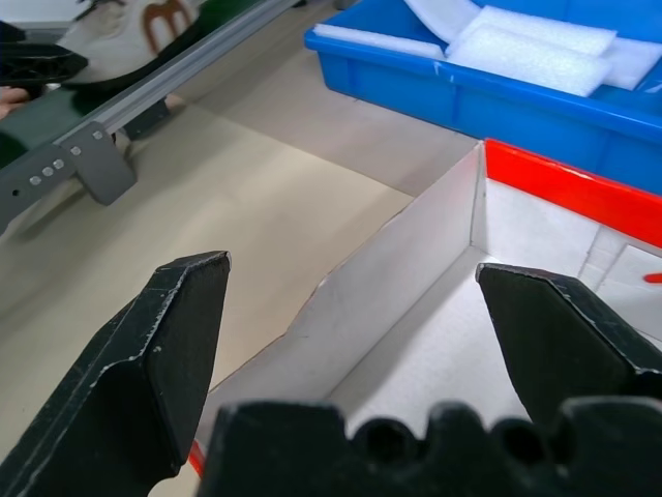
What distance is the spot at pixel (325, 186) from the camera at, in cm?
Its depth is about 34.8 centimetres.
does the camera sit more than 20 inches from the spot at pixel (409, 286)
no
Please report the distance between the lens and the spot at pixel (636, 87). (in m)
Its depth is about 0.362 metres.
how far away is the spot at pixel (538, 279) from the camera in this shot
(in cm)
I'd estimate 7.9 centimetres.
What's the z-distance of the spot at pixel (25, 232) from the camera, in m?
0.366 metres, roughly.
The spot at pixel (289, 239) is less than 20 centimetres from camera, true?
no
